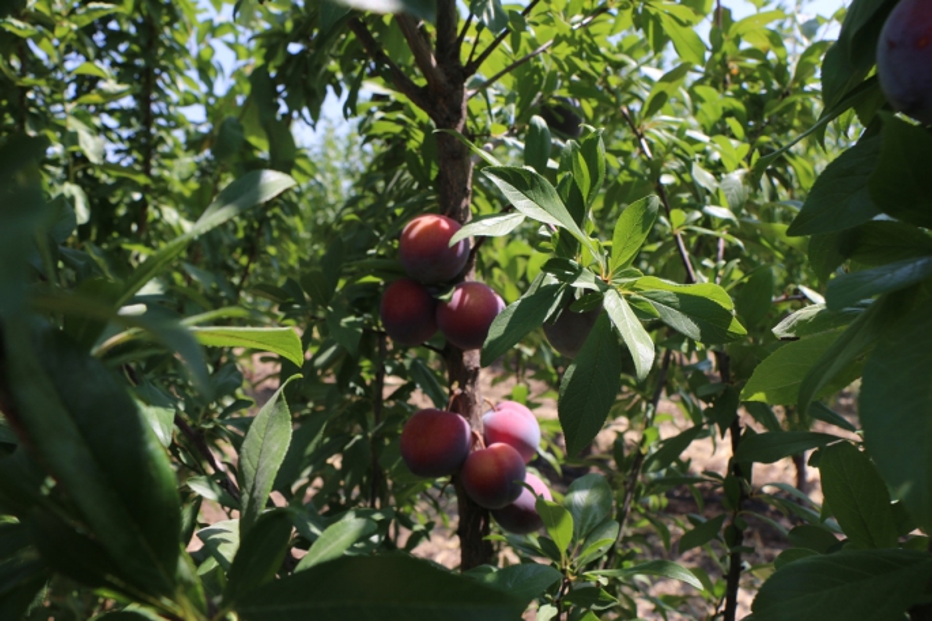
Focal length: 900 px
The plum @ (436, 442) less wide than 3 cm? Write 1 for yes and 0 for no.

0

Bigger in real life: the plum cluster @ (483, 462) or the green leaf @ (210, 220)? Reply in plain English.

The bigger of the two, the plum cluster @ (483, 462) or the green leaf @ (210, 220), is the plum cluster.

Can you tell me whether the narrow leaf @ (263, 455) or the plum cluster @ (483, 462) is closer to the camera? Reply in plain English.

Of the narrow leaf @ (263, 455) and the plum cluster @ (483, 462), the one in front from the camera's view is the narrow leaf.

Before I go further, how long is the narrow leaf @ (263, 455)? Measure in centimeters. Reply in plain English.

At its longest, the narrow leaf @ (263, 455) measures roughly 7.7 cm.

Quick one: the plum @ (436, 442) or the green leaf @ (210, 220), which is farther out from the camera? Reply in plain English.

Between the green leaf @ (210, 220) and the plum @ (436, 442), the greater distance from the camera belongs to the plum.

